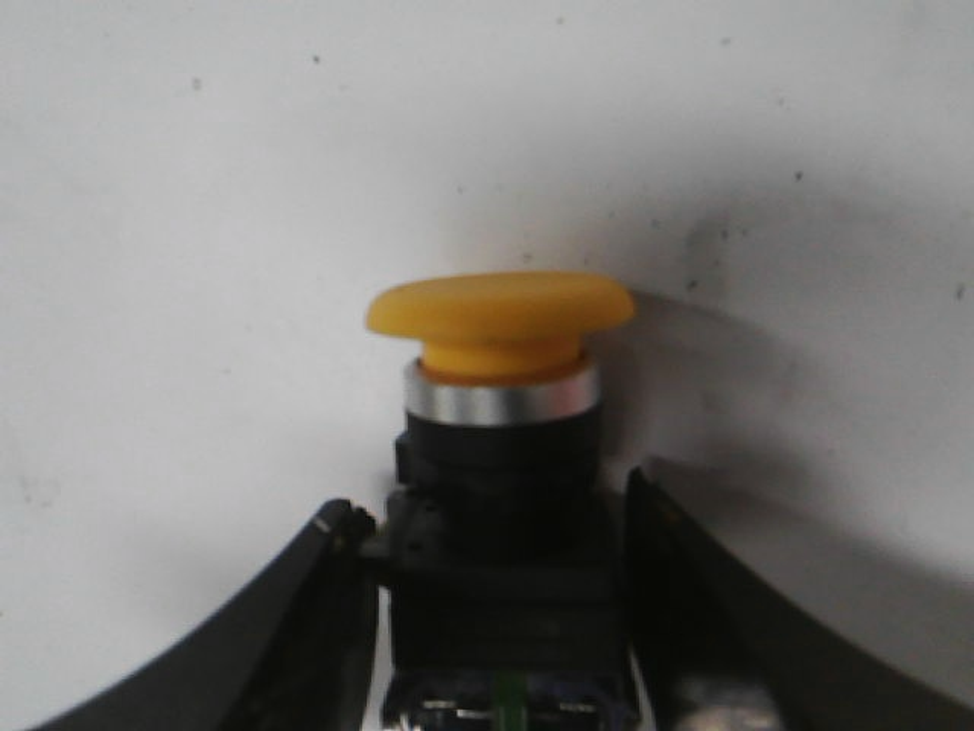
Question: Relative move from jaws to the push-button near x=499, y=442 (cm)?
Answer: Left by 0.1 cm, up by 2.4 cm, back by 0.9 cm

